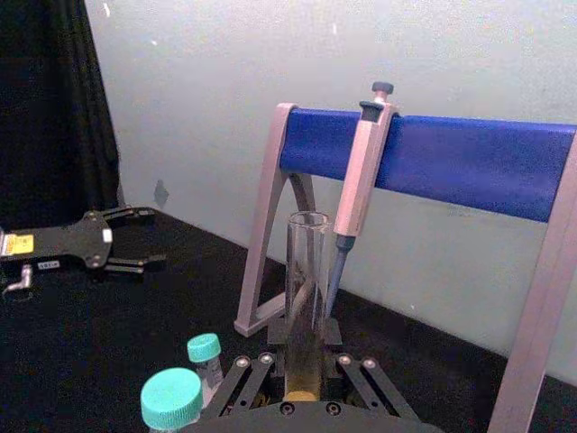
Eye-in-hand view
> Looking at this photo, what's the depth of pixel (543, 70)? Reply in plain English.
The depth is 32.4 centimeters.
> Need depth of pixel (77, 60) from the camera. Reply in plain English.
Looks like 87.0 centimeters.
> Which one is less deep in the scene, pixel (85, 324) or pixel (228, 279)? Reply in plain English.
Closer: pixel (85, 324)
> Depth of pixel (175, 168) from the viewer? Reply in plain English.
Close to 79.2 centimeters.
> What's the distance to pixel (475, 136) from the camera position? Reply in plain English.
That's 27.2 centimeters.
